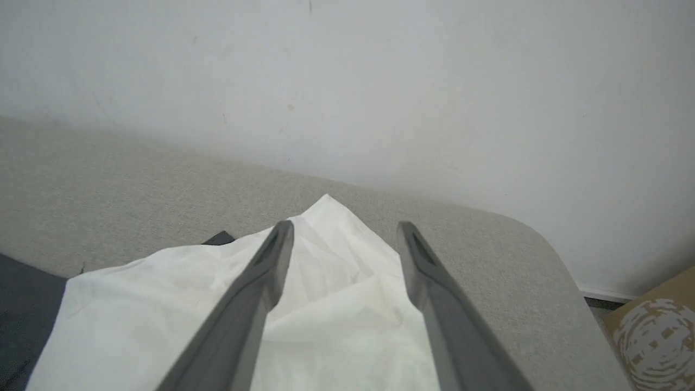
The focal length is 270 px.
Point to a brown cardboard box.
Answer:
(657, 331)

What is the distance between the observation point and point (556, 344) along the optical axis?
0.861 feet

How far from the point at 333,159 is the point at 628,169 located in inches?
21.01

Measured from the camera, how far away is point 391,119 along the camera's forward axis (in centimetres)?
45.2

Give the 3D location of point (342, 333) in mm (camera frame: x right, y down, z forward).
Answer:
(-2, 108, 207)

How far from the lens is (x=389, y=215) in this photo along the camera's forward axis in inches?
14.26

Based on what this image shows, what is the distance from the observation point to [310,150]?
0.517 metres

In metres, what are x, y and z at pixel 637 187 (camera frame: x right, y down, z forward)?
(0.548, -0.015, 0.474)

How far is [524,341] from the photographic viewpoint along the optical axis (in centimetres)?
25.6

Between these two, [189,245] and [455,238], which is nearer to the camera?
[189,245]

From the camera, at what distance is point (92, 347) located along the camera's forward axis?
0.595 ft

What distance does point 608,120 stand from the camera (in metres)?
0.402

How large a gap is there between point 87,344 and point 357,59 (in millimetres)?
427

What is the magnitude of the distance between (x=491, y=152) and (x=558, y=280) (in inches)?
9.00

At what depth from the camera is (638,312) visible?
1.984ft

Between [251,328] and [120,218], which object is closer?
[251,328]

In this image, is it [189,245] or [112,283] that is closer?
[112,283]

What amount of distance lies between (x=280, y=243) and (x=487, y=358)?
6.7 cm
